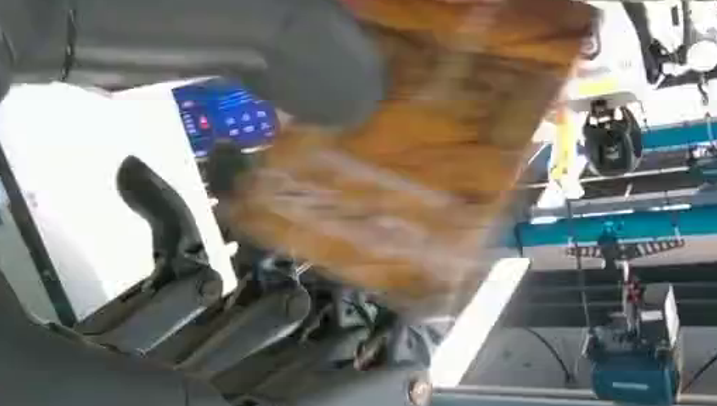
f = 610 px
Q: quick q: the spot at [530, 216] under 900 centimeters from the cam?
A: Yes.
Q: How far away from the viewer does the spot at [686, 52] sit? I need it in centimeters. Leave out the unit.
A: 182.3
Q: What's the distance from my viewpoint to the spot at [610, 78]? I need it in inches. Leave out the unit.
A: 71.8
